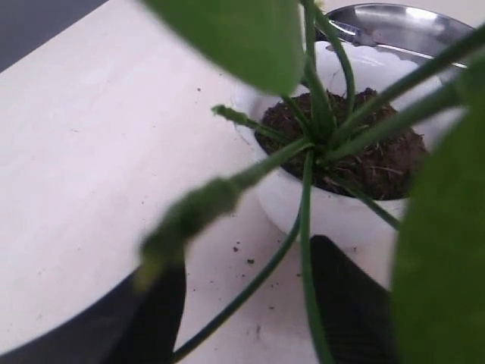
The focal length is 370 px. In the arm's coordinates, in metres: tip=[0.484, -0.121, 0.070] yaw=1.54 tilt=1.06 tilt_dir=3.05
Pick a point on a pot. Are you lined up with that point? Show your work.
Pot: pixel (341, 218)
Going straight down, the gripper lands at: (223, 347)
Gap right in the picture ≈ 0.048 m
Gap up in the picture ≈ 0.039 m
Picture right, in the arm's axes = (cos(yaw), sin(yaw)) = (cos(1.54), sin(1.54)) = (0.031, 1.000)
Picture up, in the arm's axes = (-sin(yaw), cos(yaw)) = (-1.000, 0.031)
Move = gap right × picture right + gap up × picture up = 0.048 × (0.031, 1.000) + 0.039 × (-1.000, 0.031) = (-0.038, 0.049) m
New position = tip + move = (0.484, -0.121) + (-0.038, 0.049) = (0.446, -0.072) m
Distance to move = √((-0.038)² + 0.049²) = 0.062 m
Lined up (within 0.02 m)? 0.062 ≥ 0.02, so no
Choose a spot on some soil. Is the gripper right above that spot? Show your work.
Soil: pixel (383, 170)
Going straight down, the gripper lands at: (223, 347)
Gap right in the picture ≈ 0.076 m
Gap up in the picture ≈ 0.070 m
Picture right, in the arm's axes = (cos(yaw), sin(yaw)) = (cos(1.54), sin(1.54)) = (0.031, 1.000)
Picture up, in the arm's axes = (-sin(yaw), cos(yaw)) = (-1.000, 0.031)
Move = gap right × picture right + gap up × picture up = 0.076 × (0.031, 1.000) + 0.070 × (-1.000, 0.031) = (-0.068, 0.078) m
New position = tip + move = (0.484, -0.121) + (-0.068, 0.078) = (0.416, -0.043) m
Distance to move = √((-0.068)² + 0.078²) = 0.103 m
Lined up (within 0.02 m)? 0.103 ≥ 0.02, so no
